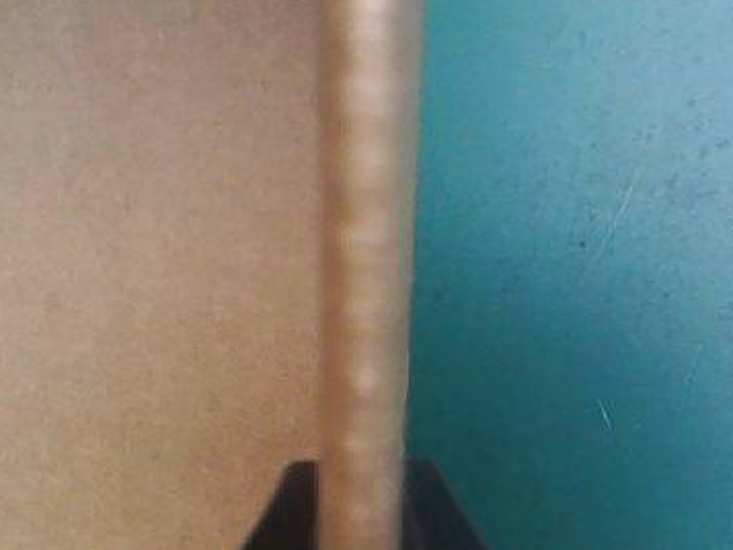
Guess how far the point at 668,503 is from the lens. [meters]
Answer:
0.317
Guess how far the point at 483,161 is from the lens. [meters]
Answer:
0.355
Guess how far the point at 551,429 is from the lens. [meters]
Answer:
0.333
Guess how far the point at 489,495 is from the lens. [meters]
Answer:
0.337
Guess how far the point at 444,128 is from the lens. [meters]
Answer:
0.363
Guess how far the point at 423,368 is from the lens. [meters]
Answer:
0.352
Let me know the depth of the point at 499,294. [meters]
Answer:
0.346
